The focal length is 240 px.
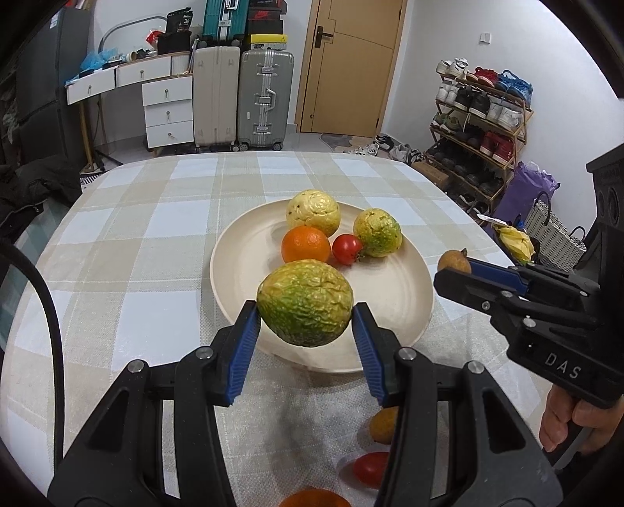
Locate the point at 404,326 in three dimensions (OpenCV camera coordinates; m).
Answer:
(0.082, 0.068, 0.179)

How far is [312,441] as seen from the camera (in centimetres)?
11.3

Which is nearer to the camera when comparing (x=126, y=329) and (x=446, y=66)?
(x=126, y=329)

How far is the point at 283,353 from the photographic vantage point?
0.148 meters

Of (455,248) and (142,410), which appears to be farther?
(455,248)

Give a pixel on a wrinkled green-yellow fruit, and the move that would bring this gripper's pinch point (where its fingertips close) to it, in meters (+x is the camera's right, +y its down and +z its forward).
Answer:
[305,302], offset (0.000, -0.010, -0.029)

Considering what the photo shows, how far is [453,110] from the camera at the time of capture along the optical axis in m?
1.294

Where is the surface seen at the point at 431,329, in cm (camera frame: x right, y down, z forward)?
(11.5, 7.8, 18.8)

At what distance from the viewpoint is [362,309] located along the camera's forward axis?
10.9cm

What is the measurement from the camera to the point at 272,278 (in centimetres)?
11.1

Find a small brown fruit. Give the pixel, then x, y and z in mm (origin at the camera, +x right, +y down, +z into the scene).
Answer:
[384,425], at (47, 107, 106)

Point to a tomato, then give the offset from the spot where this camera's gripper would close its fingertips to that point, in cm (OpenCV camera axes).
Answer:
(347,250), offset (3.8, -3.0, 8.6)

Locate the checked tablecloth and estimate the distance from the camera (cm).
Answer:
(137, 254), 20.4 cm

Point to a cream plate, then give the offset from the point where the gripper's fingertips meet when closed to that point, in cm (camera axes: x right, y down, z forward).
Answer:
(394, 289), offset (8.5, 0.8, 8.5)

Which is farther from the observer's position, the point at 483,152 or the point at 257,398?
the point at 483,152

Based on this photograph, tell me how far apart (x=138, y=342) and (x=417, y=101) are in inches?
94.93

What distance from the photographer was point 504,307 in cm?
8.7

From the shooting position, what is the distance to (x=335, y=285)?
110mm

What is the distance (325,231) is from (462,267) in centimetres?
12.7

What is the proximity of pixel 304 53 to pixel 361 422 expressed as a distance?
7.362 feet

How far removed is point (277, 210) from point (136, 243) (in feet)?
0.538

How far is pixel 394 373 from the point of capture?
0.228 feet
